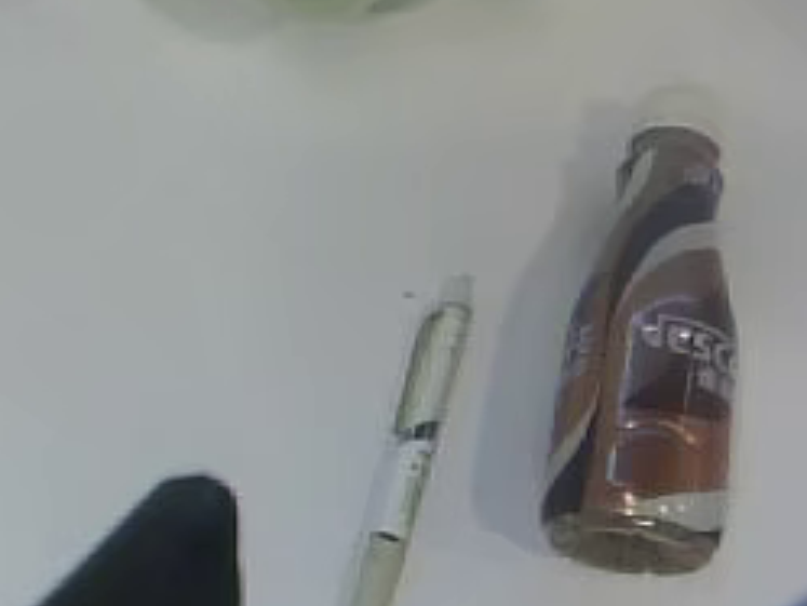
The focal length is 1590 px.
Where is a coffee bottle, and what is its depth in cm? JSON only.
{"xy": [643, 416], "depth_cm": 48.7}
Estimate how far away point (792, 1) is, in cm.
63.2
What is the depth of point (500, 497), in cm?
52.8
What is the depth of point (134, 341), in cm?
53.2
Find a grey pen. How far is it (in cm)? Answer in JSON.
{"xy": [442, 341], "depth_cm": 54.0}
